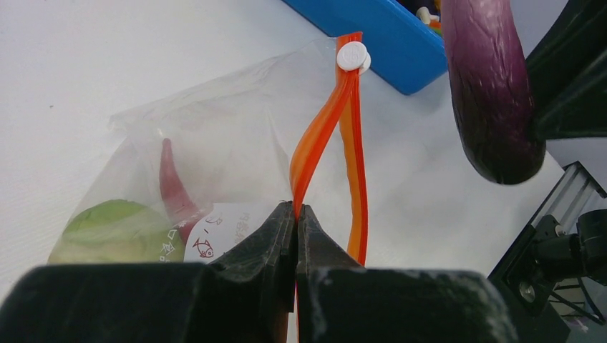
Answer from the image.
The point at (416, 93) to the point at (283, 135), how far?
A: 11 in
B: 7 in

A

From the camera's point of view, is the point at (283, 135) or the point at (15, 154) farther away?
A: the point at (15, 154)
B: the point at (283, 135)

B

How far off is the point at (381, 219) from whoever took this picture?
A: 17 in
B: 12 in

A

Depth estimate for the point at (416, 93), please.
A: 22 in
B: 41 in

A

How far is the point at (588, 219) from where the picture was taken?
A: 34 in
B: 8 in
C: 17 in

C

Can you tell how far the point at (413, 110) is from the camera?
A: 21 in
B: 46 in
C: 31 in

A

